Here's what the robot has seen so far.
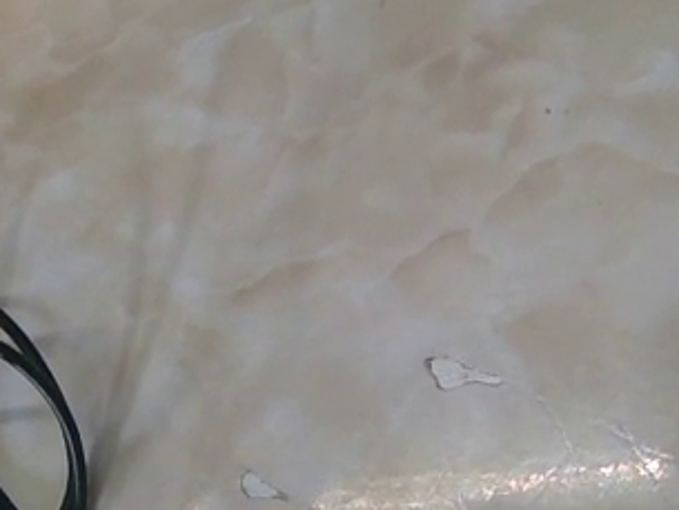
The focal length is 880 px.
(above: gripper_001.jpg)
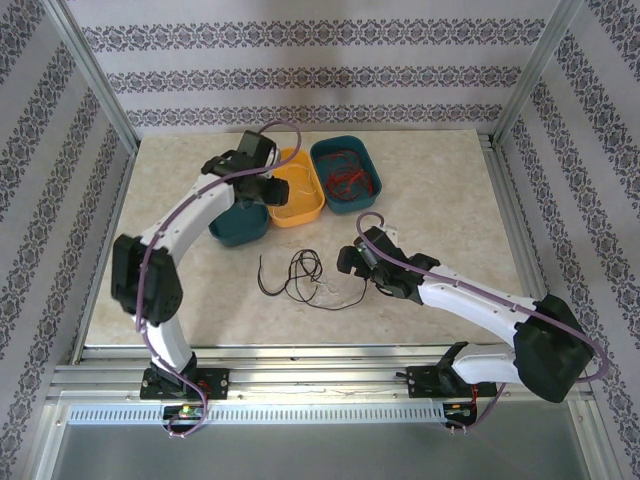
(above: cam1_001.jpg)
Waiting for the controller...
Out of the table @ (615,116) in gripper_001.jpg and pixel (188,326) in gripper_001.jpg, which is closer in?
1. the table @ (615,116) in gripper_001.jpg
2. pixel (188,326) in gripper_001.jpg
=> 1
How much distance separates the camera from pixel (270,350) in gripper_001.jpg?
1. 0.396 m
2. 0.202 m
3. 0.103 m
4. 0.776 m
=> 2
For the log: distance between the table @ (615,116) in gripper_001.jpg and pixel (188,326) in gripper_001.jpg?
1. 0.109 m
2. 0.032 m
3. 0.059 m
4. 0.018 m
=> 1
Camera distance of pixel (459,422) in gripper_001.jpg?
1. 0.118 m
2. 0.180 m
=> 2
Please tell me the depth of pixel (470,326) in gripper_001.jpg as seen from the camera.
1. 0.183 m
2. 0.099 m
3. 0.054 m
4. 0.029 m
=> 1
